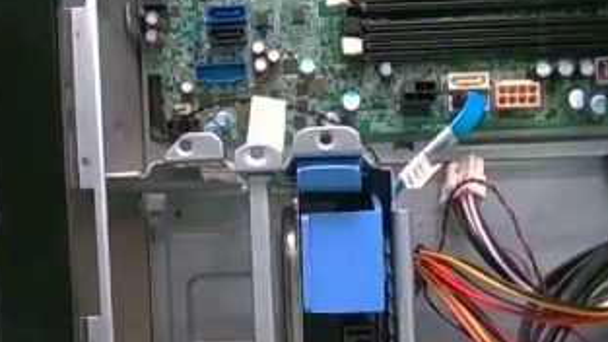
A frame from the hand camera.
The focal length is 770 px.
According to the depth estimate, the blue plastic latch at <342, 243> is 0.198 metres from the camera.
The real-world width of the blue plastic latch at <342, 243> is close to 0.021 metres.
